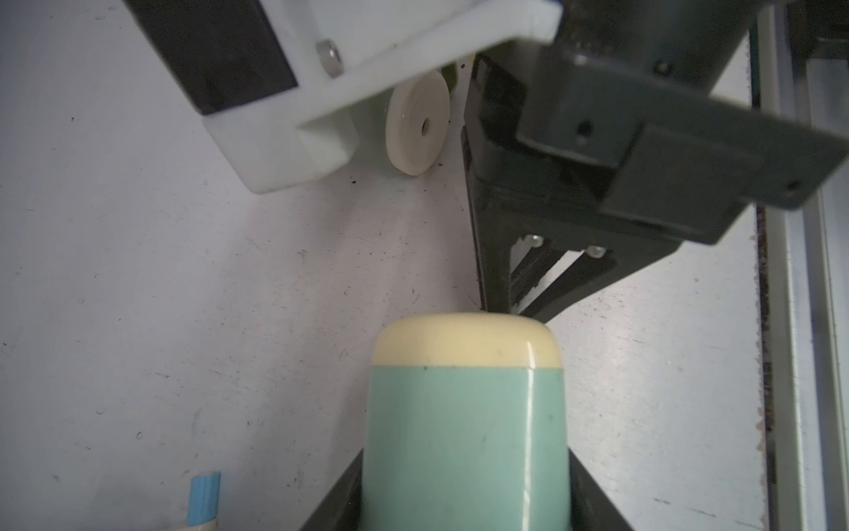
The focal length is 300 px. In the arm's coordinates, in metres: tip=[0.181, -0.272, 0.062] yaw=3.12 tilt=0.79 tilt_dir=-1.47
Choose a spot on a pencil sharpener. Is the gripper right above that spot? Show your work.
Pencil sharpener: at (467, 414)
Where the gripper would land: (464, 430)
Error right in the image ~ 0.008 m
Error up in the image ~ 0.013 m
Image right, in the arm's axes = (cos(yaw), sin(yaw)) = (cos(3.12), sin(3.12)) = (-1.000, 0.022)
Image up, in the arm's axes = (-sin(yaw), cos(yaw)) = (-0.022, -1.000)
Move = error right * image right + error up * image up = 0.008 * (-1.000, 0.022) + 0.013 * (-0.022, -1.000) = (-0.008, -0.013) m
New position = tip + move = (0.181, -0.272) + (-0.008, -0.013) = (0.173, -0.285) m
Distance to move = sqrt((-0.008)**2 + (-0.013)**2) = 0.015 m
Lined up (within 0.02 m)? 0.015 < 0.02, so yes
